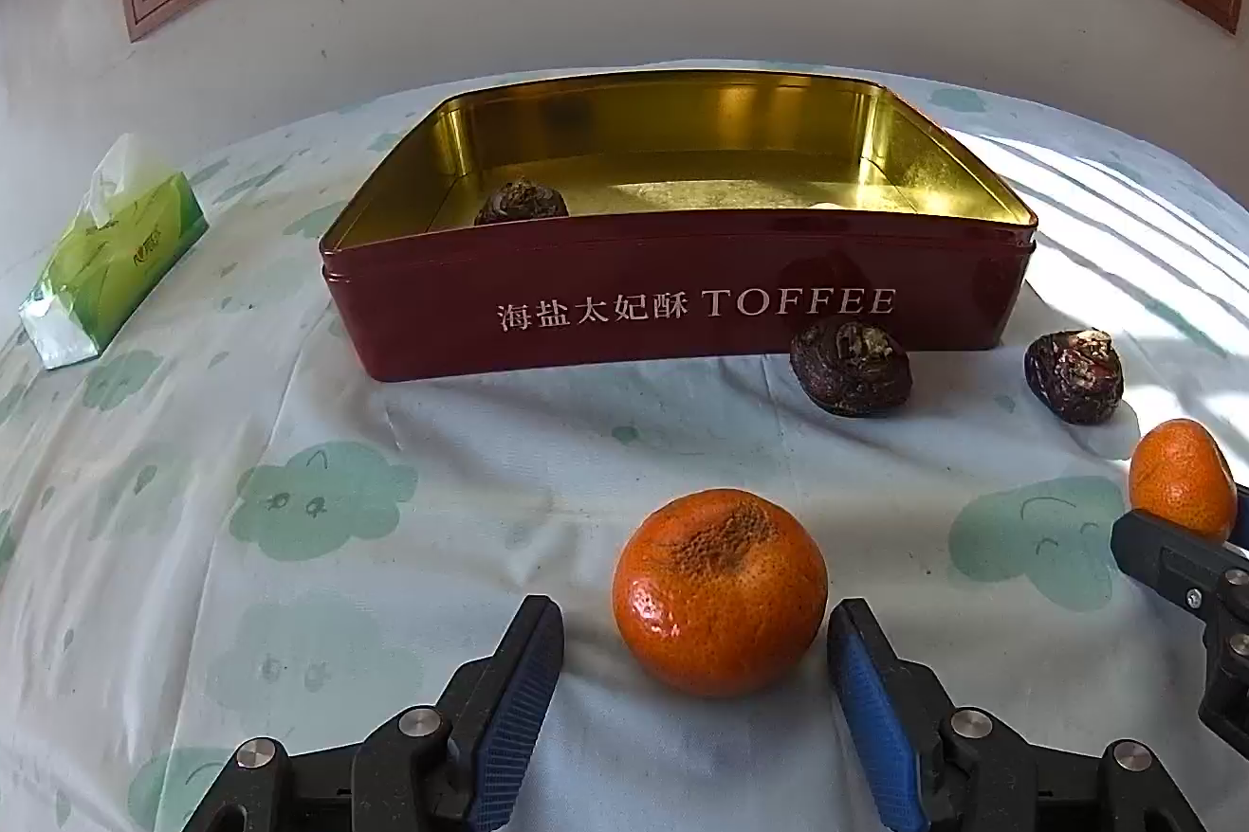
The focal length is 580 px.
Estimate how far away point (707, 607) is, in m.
0.10
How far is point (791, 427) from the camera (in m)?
0.16
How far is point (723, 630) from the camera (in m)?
0.10
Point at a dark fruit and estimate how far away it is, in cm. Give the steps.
Pixel: (850, 365)
Edge pixels: (795, 375), (906, 355)
Size in pixels = √((906 − 795)² + (375 − 355)²) = 113 px
Actual size ≈ 3.3 cm
Depth = focal length × actual size ÷ size in pixels = 580 × 3.3 ÷ 113 = 16.9 cm
